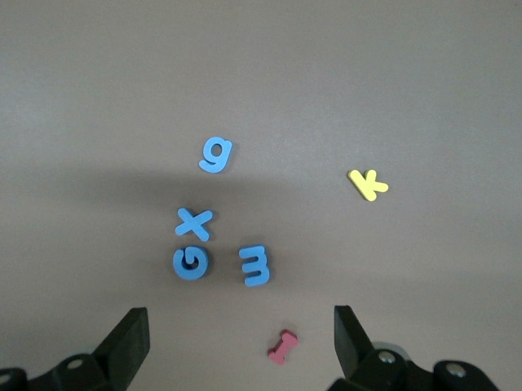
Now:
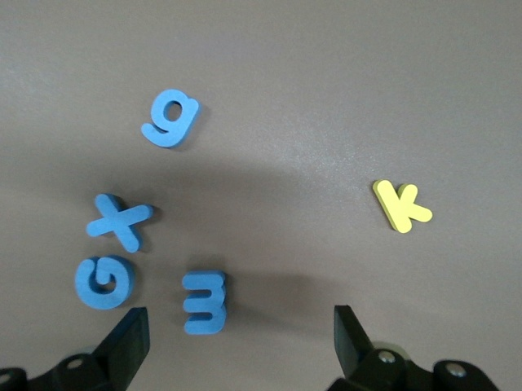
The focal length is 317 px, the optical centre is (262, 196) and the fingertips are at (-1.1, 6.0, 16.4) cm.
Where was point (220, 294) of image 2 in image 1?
[263, 258]
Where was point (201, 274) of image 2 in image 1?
[250, 247]
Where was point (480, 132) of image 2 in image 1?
[412, 128]
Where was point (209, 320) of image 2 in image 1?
[259, 275]
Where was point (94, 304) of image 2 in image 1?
[186, 276]
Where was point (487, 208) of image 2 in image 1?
[424, 176]
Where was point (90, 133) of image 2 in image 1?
[167, 171]
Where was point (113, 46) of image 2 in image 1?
[172, 115]
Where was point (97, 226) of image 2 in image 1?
[181, 228]
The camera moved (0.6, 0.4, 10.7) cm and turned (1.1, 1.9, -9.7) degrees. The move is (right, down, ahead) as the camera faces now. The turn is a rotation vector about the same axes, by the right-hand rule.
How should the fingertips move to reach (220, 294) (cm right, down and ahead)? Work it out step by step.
Same point in image 1: (263, 258)
Lens distortion: small
Without the rotation = (263, 258) rotated by (-1.1, -1.9, 9.7) degrees = (241, 263)
Disparity in y = 263 - 294 = -31 px
Pixels from centre = 263 - 196 = 67 px
Depth = (focal length * move down - pixels from centre * move ahead) / disparity = (317 * 0.4 - 67 * 10.7) / (-31) = (126.8 - 716.9) / (-31) = -590.1 / (-31) = 19.0 cm
Right of the camera = (x - centre x) * depth / focal length = (220 - 262) * 19.0 / 317 = -2.5 cm
Down from the camera = (y - centre y) * depth / focal length = (294 - 196) * 19.0 / 317 = 5.9 cm
From the fingertips = (right, down, depth) - fingertips = (-2.5, 5.9, 19.0) - (-1.1, 6.0, 16.4) = (-1.4, -0.1, 2.6) cm
Between the fingers? no
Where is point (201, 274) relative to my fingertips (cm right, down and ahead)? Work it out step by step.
Same point in image 1: (250, 247)
Lens distortion: small
Without the rotation = (250, 247) rotated by (-1.1, -1.9, 9.7) degrees = (230, 250)
Disparity in x = 230 - 201 = 29 px
Pixels from centre = 230 - 262 = -32 px
Depth = (focal length * move right - pixels from centre * move ahead) / disparity = (317 * 0.6 - (-32) * 10.7) / 29 = (190.2 - (-342.4)) / 29 = 532.6 / 29 = 18.4 cm
Right of the camera = (x - centre x) * depth / focal length = (201 - 262) * 18.4 / 317 = -3.5 cm
Down from the camera = (y - centre y) * depth / focal length = (274 - 196) * 18.4 / 317 = 4.5 cm
From the fingertips = (right, down, depth) - fingertips = (-3.5, 4.5, 18.4) - (-1.1, 6.0, 16.4) = (-2.4, -1.5, 2.0) cm
Between the fingers? no
